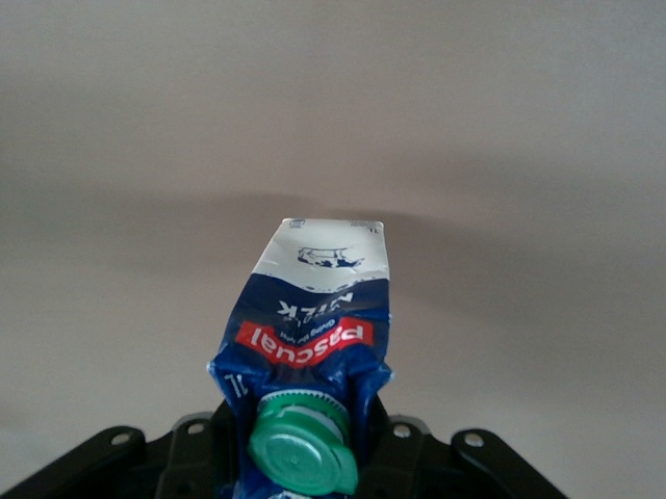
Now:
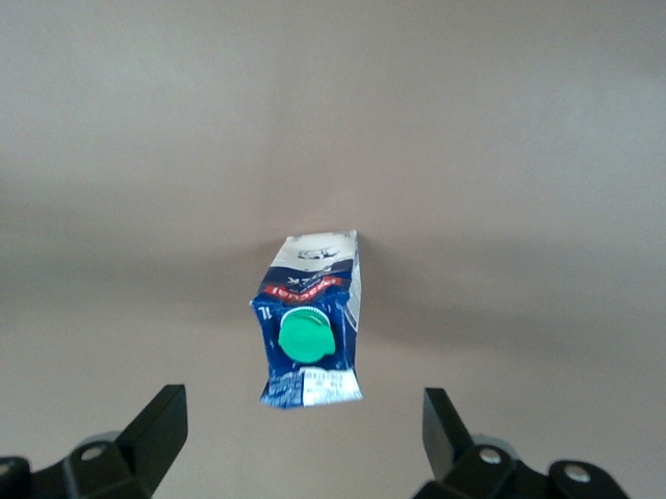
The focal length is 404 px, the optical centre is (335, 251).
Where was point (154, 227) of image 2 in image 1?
[169, 152]
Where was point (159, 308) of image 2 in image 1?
[177, 243]
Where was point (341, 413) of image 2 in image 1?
hidden
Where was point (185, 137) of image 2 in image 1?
[205, 42]
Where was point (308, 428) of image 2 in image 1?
hidden
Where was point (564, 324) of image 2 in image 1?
[614, 272]
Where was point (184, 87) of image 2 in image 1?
out of view
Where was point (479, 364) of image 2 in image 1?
[518, 309]
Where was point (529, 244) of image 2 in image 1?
[593, 186]
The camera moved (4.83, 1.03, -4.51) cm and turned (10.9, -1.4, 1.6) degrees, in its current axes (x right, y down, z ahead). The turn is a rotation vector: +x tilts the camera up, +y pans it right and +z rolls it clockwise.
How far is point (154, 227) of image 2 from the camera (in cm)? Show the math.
Match in image 1: (169, 152)
Lens distortion: small
Corrected for the turn = (169, 152) rotated by (-10.9, 1.4, -1.6) degrees = (183, 236)
Parallax in x = 183 - 154 = 29 px
Pixels from centre = 183 - 335 = -152 px
Depth = (focal length * move right - pixels from centre * move ahead) / parallax = (404 * 4.83 - (-152) * (-4.51)) / 29 = (1951.32 - 685.52) / 29 = 1265.8 / 29 = 43.6 cm
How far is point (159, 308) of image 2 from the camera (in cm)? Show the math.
Match in image 1: (177, 243)
Lens distortion: small
Corrected for the turn = (177, 243) rotated by (-10.9, 1.4, -1.6) degrees = (187, 325)
Parallax in x = 187 - 159 = 28 px
Pixels from centre = 187 - 335 = -148 px
Depth = (focal length * move right - pixels from centre * move ahead) / parallax = (404 * 4.83 - (-148) * (-4.51)) / 28 = (1951.32 - 667.48) / 28 = 1283.84 / 28 = 45.9 cm
